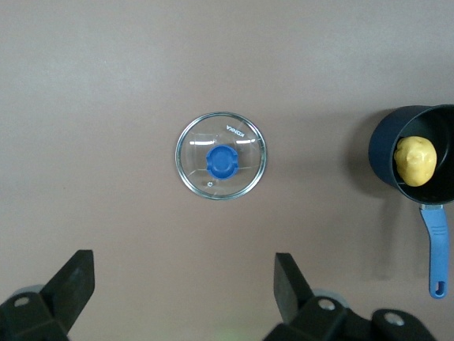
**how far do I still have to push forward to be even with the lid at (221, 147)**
About 368 mm along the axis.

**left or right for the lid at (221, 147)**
Right, no doubt.

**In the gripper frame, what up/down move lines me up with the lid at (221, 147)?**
Move the gripper 42 mm up.

